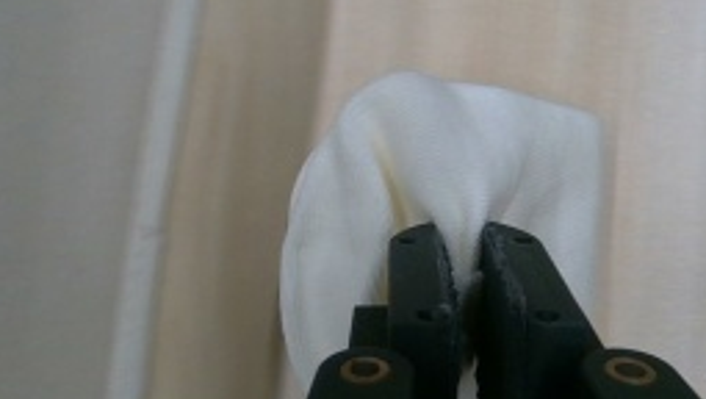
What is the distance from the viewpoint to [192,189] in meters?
0.168

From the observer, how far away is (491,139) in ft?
0.411

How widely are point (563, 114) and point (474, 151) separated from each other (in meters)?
0.029

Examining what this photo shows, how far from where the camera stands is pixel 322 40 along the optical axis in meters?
0.165

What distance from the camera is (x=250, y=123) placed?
0.166 meters

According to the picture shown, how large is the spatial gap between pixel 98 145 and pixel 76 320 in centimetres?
4.1

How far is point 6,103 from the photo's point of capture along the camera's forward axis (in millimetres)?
120

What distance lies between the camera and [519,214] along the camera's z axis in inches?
4.91

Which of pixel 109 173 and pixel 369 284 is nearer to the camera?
pixel 369 284

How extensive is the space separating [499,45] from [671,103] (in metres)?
0.044

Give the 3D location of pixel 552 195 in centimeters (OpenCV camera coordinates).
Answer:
(4.3, -0.1, 12.6)

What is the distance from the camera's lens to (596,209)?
132mm

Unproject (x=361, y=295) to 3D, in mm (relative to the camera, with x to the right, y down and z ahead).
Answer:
(2, 21, 132)

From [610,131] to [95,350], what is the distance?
0.446 ft

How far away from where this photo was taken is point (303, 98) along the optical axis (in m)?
0.164

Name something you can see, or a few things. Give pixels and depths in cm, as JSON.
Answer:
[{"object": "white cloth", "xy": [444, 162], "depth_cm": 12.4}]
